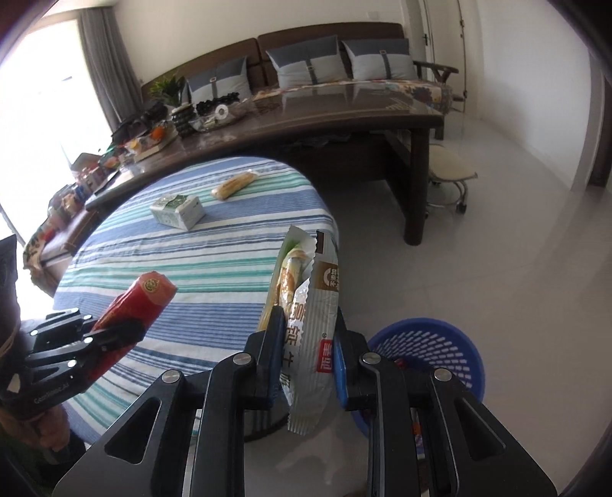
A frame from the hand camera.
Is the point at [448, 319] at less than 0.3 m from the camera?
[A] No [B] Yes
A
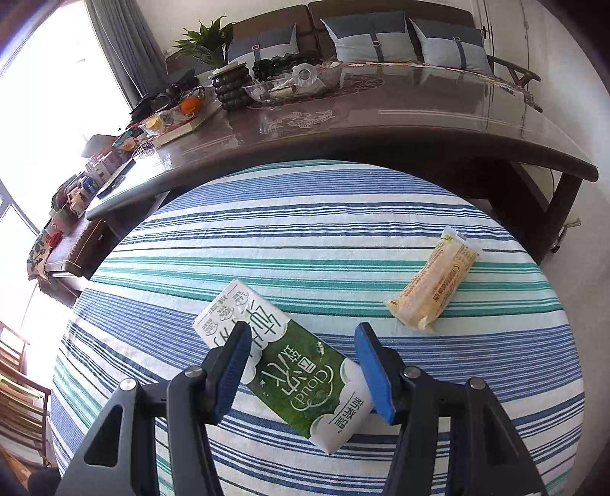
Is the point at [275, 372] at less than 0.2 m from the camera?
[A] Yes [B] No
A
